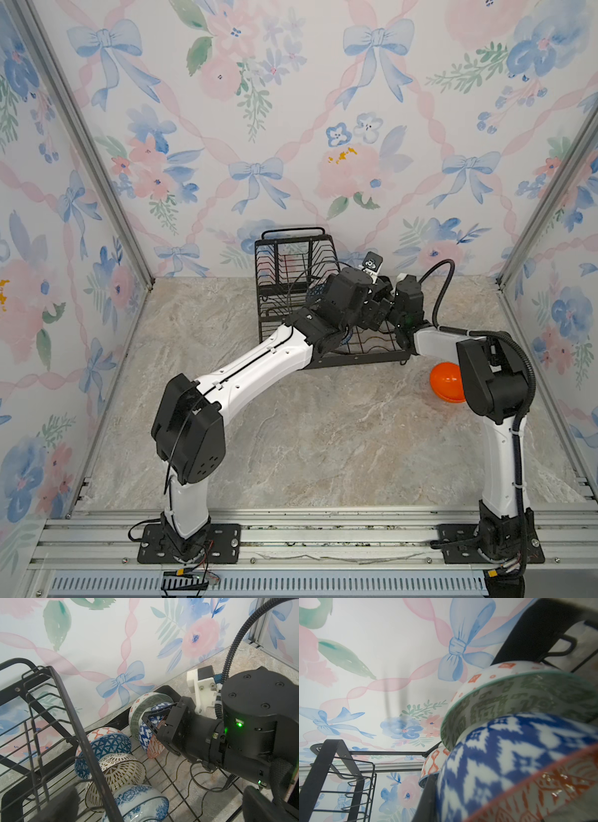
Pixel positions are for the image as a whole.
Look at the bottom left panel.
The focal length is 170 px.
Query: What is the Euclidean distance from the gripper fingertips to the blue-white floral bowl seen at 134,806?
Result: That's about 6.7 inches.
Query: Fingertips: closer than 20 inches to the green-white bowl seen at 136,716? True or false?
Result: True.
